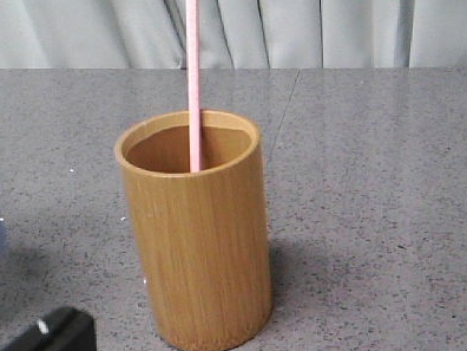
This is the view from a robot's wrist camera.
The distance separating the bamboo cylinder from the fingertips is 19.5 centimeters.
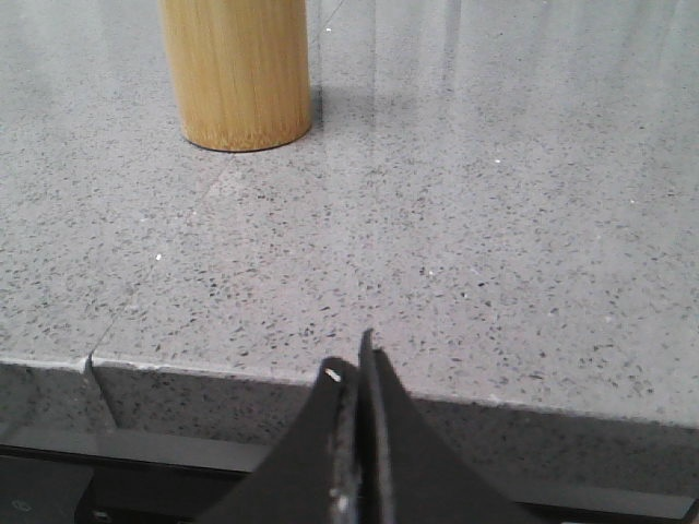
The distance separating the bamboo cylinder from the fingertips is 21.6 centimeters.
